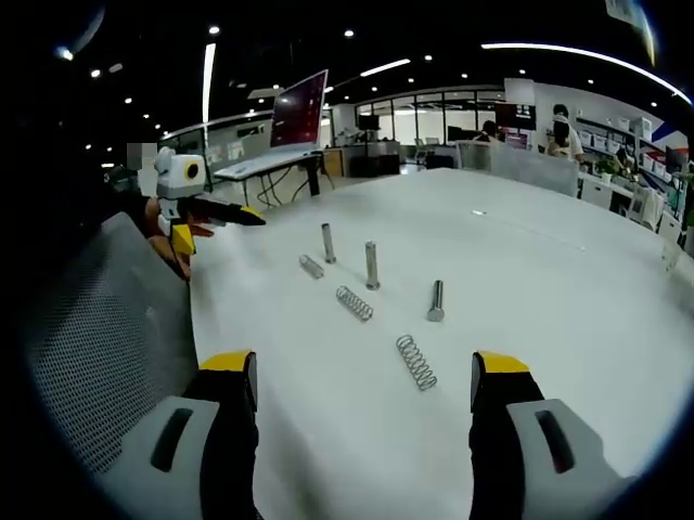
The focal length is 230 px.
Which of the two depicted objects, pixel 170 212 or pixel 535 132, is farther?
pixel 535 132

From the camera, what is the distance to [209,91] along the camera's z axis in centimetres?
334.3

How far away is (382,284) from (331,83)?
6051mm

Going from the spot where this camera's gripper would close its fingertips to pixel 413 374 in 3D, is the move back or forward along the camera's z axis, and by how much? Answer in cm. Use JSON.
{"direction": "forward", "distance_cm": 4.1}

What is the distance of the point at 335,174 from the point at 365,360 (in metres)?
5.710

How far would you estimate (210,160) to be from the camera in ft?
14.801

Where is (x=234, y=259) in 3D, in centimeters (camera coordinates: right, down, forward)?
(-22.5, 0.8, 38.3)

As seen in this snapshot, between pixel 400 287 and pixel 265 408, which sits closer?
pixel 265 408

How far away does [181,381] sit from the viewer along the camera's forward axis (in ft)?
0.556

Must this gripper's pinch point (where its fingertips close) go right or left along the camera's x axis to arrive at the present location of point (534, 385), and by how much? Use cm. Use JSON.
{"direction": "right", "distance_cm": 7.1}

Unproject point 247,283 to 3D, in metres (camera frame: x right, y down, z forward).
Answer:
(-0.159, 0.041, 0.309)

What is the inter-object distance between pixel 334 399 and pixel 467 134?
5449mm

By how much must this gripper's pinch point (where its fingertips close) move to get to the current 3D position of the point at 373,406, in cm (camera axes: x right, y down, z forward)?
(0.8, 5.1, 1.9)

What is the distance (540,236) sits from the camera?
353mm

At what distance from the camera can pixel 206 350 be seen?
196 millimetres

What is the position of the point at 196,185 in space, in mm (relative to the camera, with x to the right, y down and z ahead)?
(-247, -107, 282)

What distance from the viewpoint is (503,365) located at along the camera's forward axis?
83 millimetres

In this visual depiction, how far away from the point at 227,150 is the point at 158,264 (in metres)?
5.856

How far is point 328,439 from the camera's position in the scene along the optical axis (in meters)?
0.122

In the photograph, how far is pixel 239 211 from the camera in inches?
12.40

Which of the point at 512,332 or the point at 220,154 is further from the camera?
the point at 220,154

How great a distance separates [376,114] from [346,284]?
21.420 ft

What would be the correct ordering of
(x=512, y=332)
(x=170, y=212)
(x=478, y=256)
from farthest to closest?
(x=478, y=256) > (x=170, y=212) > (x=512, y=332)

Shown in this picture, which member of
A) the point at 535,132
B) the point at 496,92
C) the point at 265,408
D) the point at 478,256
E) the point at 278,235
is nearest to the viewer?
the point at 265,408

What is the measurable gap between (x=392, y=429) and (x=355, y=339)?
96 millimetres

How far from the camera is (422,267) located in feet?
1.009

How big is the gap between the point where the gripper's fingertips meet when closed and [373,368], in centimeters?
6.2
